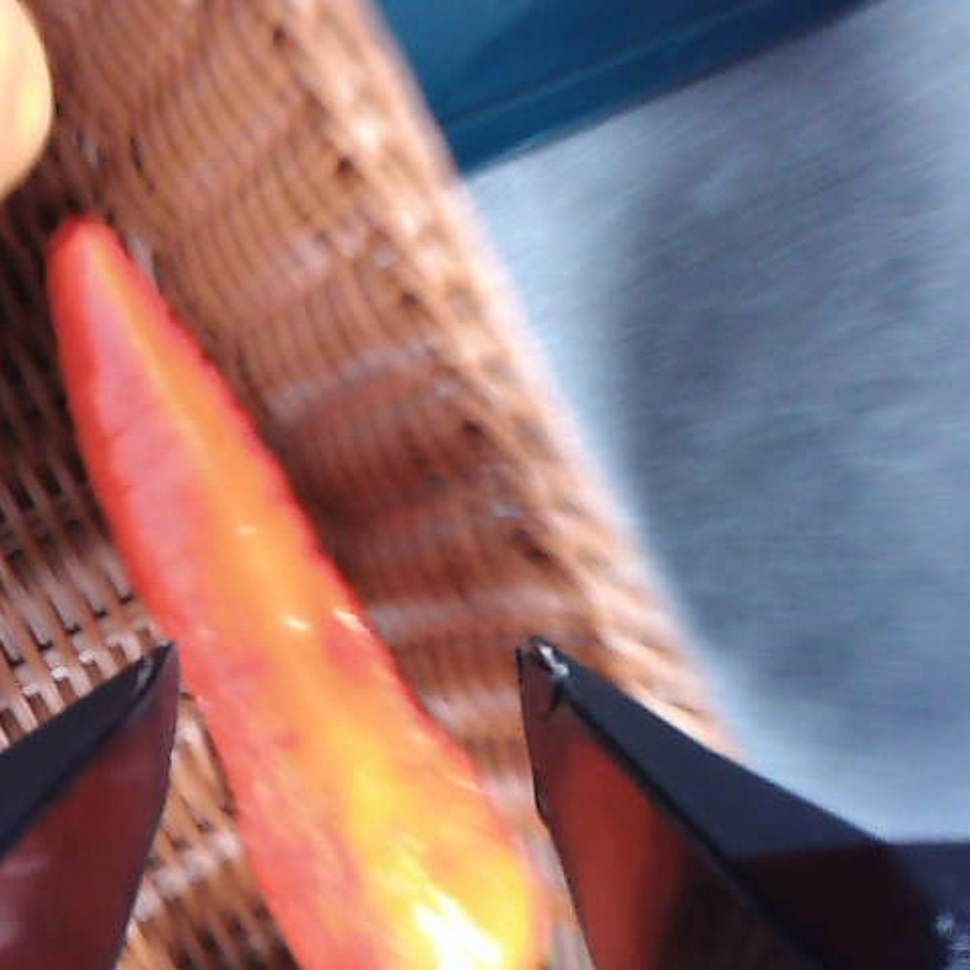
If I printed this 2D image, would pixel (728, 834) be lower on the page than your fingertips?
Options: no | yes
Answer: yes
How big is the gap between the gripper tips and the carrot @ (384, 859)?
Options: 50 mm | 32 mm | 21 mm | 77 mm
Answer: 32 mm
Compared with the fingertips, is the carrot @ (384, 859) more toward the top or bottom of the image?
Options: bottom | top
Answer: bottom
